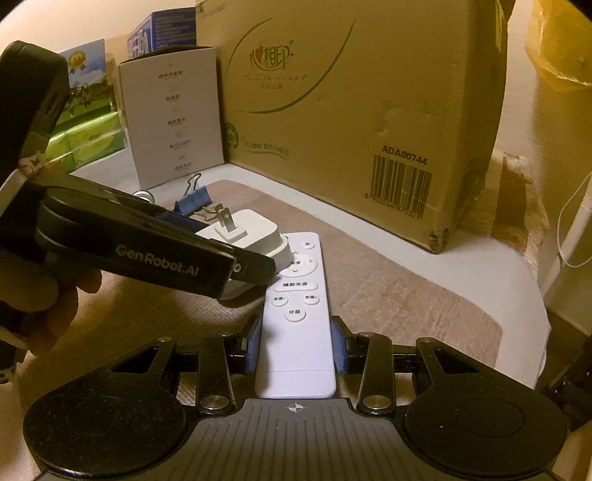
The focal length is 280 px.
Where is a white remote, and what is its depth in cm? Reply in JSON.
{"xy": [295, 366], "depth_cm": 11.3}
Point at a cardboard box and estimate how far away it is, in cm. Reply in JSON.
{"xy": [369, 106], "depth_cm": 19.6}
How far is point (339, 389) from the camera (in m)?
0.12
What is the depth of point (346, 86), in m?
0.20
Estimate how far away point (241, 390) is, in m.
0.12
